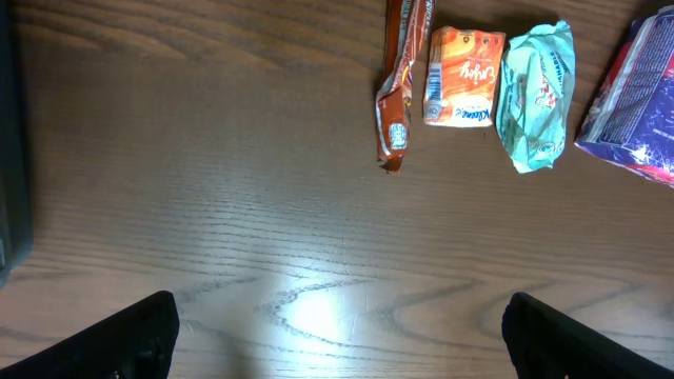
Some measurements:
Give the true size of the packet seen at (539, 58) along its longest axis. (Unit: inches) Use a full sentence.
In real life, the packet seen at (539, 58) is about 4.4 inches long.
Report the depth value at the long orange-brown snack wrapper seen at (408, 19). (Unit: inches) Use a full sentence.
The camera sees the long orange-brown snack wrapper seen at (408, 19) at a depth of 9.7 inches.
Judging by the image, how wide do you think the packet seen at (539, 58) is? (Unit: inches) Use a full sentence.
The packet seen at (539, 58) is approximately 2.1 inches in width.
